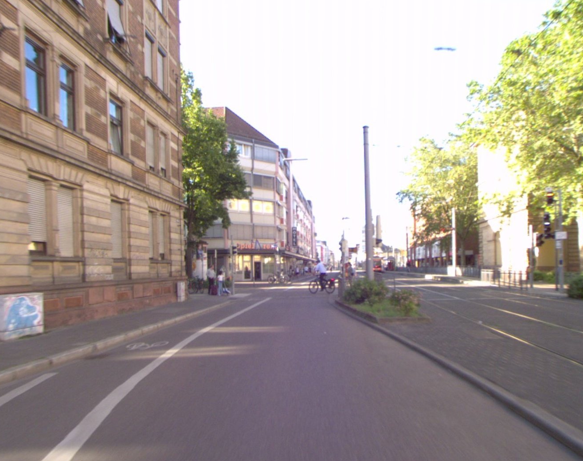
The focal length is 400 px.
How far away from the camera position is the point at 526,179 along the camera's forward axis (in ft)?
96.0

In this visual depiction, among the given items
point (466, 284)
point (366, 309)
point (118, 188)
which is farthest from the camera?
point (466, 284)

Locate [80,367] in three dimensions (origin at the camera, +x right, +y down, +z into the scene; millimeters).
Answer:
(-4055, 2653, 7740)

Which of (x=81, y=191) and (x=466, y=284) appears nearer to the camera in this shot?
(x=81, y=191)

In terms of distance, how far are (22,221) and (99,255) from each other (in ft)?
10.8

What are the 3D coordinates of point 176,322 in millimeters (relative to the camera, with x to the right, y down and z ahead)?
(-3630, 2966, 12805)

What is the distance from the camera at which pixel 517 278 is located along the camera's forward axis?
20.0 m

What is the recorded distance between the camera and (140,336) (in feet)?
34.3

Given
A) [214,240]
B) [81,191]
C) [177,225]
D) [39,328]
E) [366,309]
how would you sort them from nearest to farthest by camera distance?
[39,328] → [366,309] → [81,191] → [177,225] → [214,240]

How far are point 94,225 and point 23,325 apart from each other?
452cm

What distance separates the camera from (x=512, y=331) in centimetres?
812

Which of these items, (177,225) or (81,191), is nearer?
(81,191)

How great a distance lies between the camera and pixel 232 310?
53.8 ft

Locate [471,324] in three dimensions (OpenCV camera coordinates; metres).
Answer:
(4.24, 2.21, 9.10)

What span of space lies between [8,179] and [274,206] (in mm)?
39789

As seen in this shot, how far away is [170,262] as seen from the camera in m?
18.8

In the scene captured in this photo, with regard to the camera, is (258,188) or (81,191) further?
(258,188)

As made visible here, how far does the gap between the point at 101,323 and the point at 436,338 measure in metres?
9.98

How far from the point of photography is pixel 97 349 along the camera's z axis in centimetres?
870

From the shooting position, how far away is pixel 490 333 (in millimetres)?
7894

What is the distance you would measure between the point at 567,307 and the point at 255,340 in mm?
9353

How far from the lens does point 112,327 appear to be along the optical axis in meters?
11.7

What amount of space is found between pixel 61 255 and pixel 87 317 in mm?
1947
